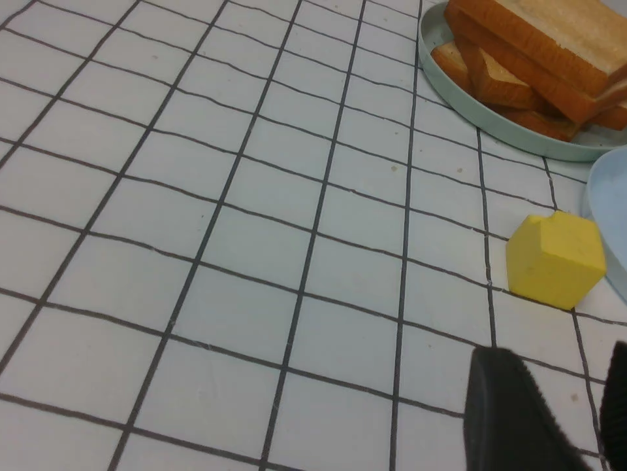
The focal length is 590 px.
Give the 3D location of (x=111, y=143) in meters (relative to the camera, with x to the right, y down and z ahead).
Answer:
(-0.099, -0.045, 0.296)

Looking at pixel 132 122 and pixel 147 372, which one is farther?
pixel 132 122

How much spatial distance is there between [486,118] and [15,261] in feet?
0.977

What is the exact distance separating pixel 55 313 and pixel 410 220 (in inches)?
7.12

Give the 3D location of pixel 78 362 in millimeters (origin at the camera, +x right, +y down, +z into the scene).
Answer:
(-83, 45, 211)

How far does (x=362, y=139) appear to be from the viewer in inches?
14.21

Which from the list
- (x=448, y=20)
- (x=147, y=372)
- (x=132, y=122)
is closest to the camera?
(x=147, y=372)

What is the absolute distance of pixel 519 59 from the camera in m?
0.389

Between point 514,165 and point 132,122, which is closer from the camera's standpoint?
point 132,122

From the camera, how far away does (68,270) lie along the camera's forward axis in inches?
9.33

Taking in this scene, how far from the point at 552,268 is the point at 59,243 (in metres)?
0.226

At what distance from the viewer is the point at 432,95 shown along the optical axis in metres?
0.422

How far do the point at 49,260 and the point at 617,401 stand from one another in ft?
0.682

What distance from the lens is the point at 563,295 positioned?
29.9 cm

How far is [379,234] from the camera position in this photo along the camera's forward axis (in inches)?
11.98

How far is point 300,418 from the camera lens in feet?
0.717

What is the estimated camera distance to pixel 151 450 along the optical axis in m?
0.196

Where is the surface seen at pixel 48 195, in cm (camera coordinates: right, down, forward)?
(-11.5, -1.7, 26.2)

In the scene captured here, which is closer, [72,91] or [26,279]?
[26,279]

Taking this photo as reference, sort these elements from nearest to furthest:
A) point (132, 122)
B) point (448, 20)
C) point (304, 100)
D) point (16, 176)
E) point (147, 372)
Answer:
1. point (147, 372)
2. point (16, 176)
3. point (132, 122)
4. point (304, 100)
5. point (448, 20)

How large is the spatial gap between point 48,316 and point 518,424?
0.184 m

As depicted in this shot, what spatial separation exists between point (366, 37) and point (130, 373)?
1.091 feet

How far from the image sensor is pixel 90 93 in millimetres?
319
